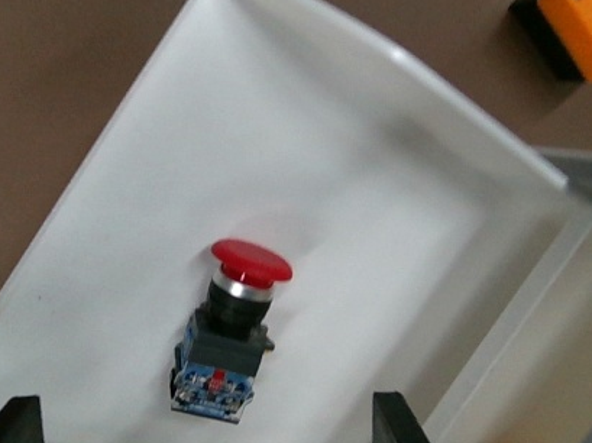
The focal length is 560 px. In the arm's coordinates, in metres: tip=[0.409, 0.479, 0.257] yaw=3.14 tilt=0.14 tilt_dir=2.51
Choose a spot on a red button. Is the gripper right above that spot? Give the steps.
Red button: at (238, 322)
Spot straight below the gripper: (194, 277)
Offset right in the picture: about 0.019 m
Offset up in the picture: about -0.015 m
Picture right, in the arm's axes = (cos(yaw), sin(yaw)) = (cos(3.14), sin(3.14)) = (-1.000, 0.002)
Picture up, in the arm's axes = (-sin(yaw), cos(yaw)) = (-0.002, -1.000)
Move = offset right * picture right + offset up * picture up = 0.019 * (-1.000, 0.002) + (-0.015) * (-0.002, -1.000) = (-0.019, 0.015) m
Target = tip + move = (0.409, 0.479) + (-0.019, 0.015) = (0.390, 0.494) m
Length of the move = sqrt((-0.019)^2 + 0.015^2) = 0.024 m
Lined up (within 0.02 m)? 0.024 >= 0.02, so no
